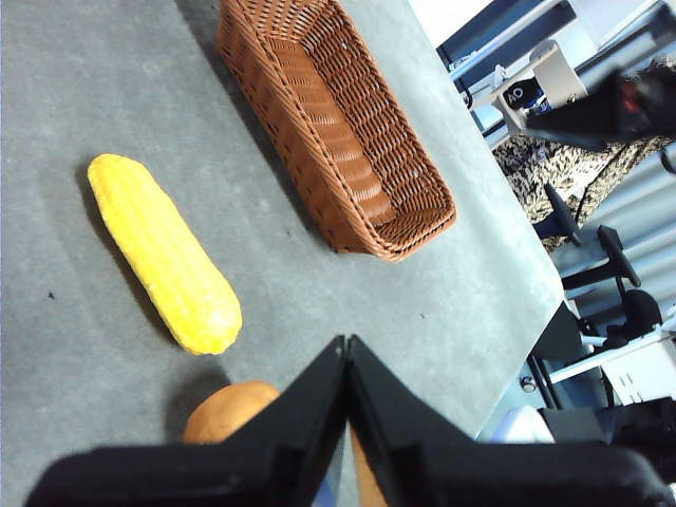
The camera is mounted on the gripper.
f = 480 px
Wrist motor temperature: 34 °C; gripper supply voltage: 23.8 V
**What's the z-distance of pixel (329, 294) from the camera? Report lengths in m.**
~0.412 metres

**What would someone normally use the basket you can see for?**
It is normally used for holding or carrying things such as bread or fruit.

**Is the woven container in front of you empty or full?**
It is empty.

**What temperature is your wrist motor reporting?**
34 °C

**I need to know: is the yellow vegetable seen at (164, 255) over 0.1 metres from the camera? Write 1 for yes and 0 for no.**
1

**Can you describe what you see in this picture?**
A dark gripper is over a grey tabletop holding a brown woven basket, a long yellow object that looks like corn and a round orange-brown object, with a cluttered room beyond the table's edge.

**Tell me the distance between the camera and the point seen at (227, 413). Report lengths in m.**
~0.241 metres

